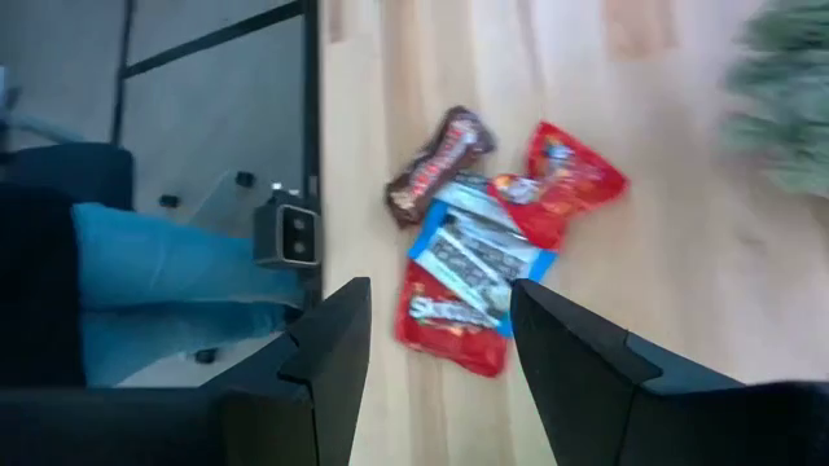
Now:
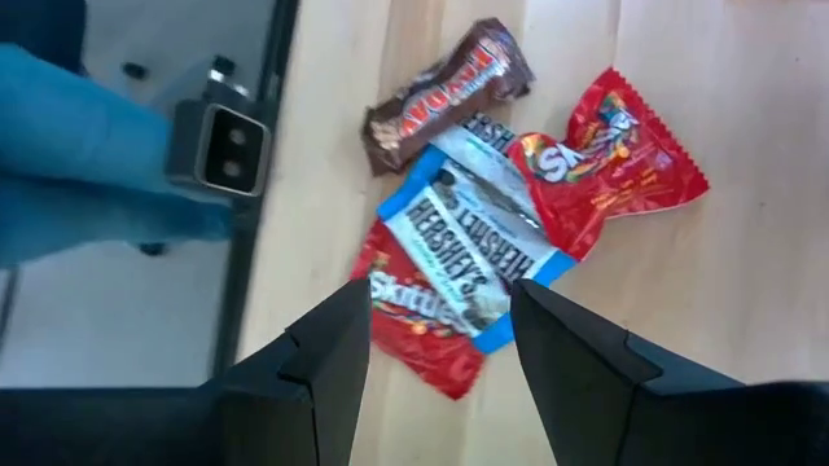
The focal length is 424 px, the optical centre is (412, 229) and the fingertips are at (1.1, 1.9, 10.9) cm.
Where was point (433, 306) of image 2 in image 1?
[464, 313]
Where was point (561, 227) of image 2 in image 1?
[538, 233]
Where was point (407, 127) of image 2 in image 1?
[416, 190]
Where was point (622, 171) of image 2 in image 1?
[569, 186]
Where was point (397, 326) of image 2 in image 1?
[442, 334]
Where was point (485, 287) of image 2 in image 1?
[496, 288]
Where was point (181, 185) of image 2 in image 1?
[266, 266]
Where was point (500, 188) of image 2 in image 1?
[490, 217]
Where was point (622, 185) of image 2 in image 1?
[572, 195]
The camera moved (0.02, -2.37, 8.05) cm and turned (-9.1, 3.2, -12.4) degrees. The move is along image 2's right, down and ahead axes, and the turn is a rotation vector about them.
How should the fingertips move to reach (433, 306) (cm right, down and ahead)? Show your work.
Match in image 1: (464, 313)
Lens distortion: small
Without the rotation = (464, 313) rotated by (9.1, -3.2, 12.4) degrees = (428, 251)
Shift in y = 251 - 306 = -55 px
Pixels from centre = 251 - 229 = 22 px
Depth = (focal length * move down - pixels from centre * move ahead) / shift = (424 * (-2.37) - 22 * 8.05) / (-55) = (-1004.88 - 177.1) / (-55) = -1181.98 / (-55) = 21.5 cm
Right of the camera = (x - centre x) * depth / focal length = (433 - 412) * 21.5 / 424 = 1.1 cm
Down from the camera = (y - centre y) * depth / focal length = (306 - 229) * 21.5 / 424 = 3.9 cm
From the fingertips = (right, down, depth) - fingertips = (1.1, 3.9, 21.5) - (1.1, 1.9, 10.9) = (0.0, 2.0, 10.6) cm
Between the fingers? no
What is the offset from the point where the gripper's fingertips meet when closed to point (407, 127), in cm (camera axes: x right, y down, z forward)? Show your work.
Match in image 1: (416, 190)
Lens distortion: small
Without the rotation = (416, 190) rotated by (9.1, -3.2, 12.4) degrees = (408, 120)
Shift in y = 120 - 127 = -7 px, too small to triangulate
Estimated depth ~ 20.7 cm
Right of the camera = (x - centre x) * depth / focal length = (407 - 412) * 20.7 / 424 = -0.2 cm
Down from the camera = (y - centre y) * depth / focal length = (127 - 229) * 20.7 / 424 = -5.0 cm
From the fingertips = (right, down, depth) - fingertips = (-0.2, -5.0, 20.7) - (1.1, 1.9, 10.9) = (-1.3, -6.9, 9.8) cm
Between the fingers? no
